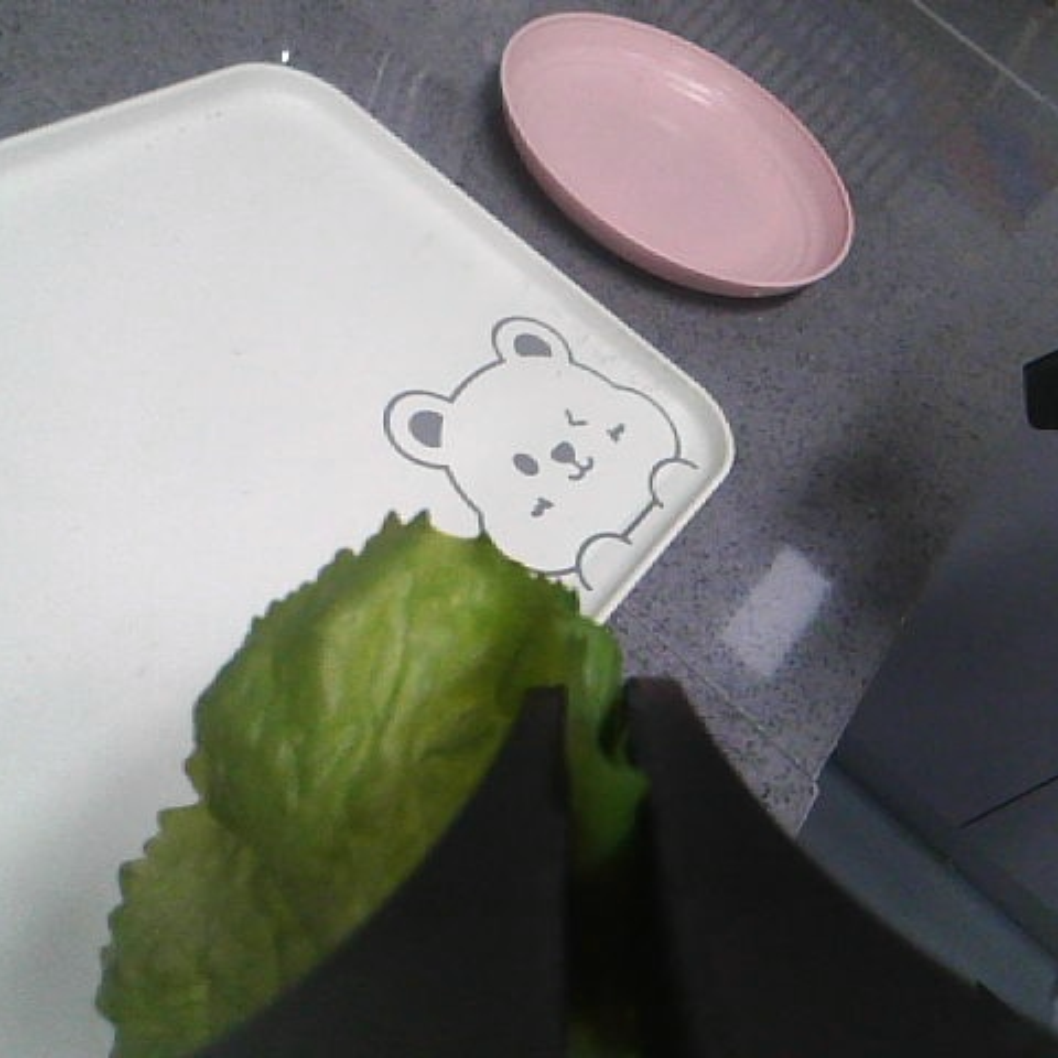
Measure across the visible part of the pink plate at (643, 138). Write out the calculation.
Real span ≈ 19.2 cm
Edges: (507, 48), (834, 266)
Apparent span = √((834 - 507)² + (266 - 48)²) = 393 px
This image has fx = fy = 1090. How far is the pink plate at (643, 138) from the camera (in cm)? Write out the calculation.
Depth = focal length × real span / apparent span = 1090 × 19.2 / 393 = 53.3 cm
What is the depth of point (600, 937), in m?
0.098
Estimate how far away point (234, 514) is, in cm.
34.5
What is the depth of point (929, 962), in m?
0.068
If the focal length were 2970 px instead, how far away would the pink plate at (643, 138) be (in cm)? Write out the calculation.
Depth = focal length × real span / apparent span = 2970 × 19.2 / 393 = 145.1 cm
